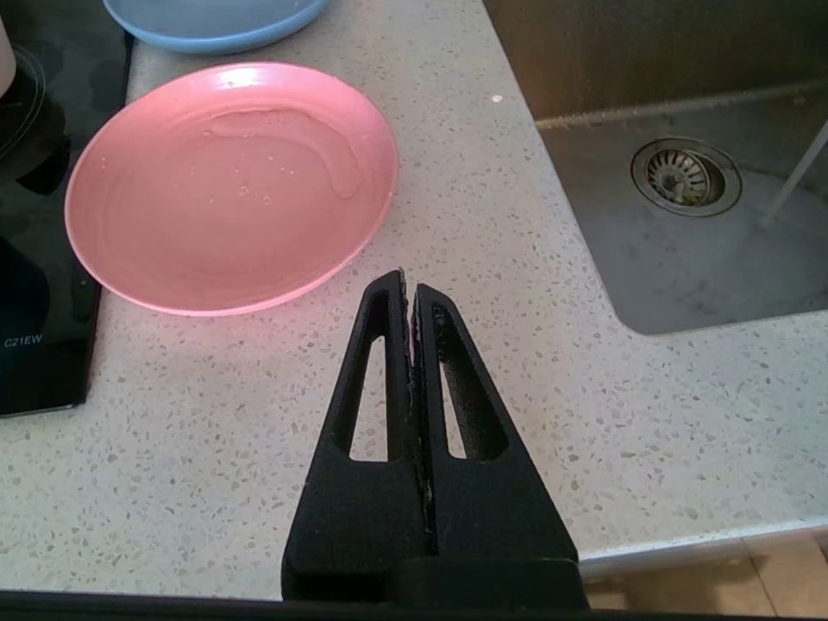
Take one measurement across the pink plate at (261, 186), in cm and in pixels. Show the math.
Actual size: about 19.9 cm
Opposite edges: (65, 206), (398, 173)
Size in the image = sqrt((398 - 65)^2 + (206 - 173)^2) = 335 px
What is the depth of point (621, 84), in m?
0.66
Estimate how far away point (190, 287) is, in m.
0.32
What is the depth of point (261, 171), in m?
0.38
